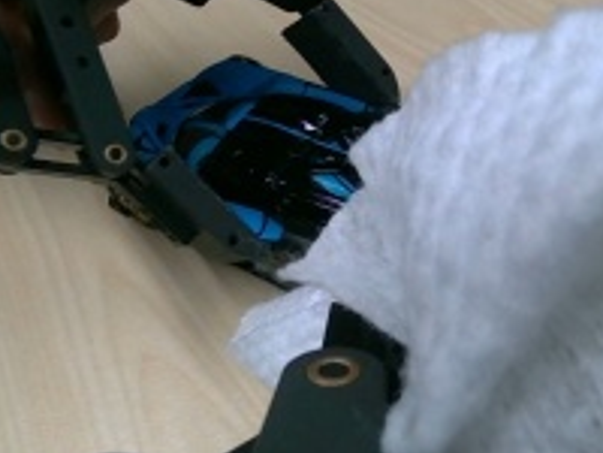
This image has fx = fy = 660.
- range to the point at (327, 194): 19cm
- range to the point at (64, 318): 22cm
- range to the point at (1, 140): 17cm
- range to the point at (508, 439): 6cm
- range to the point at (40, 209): 26cm
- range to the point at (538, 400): 6cm
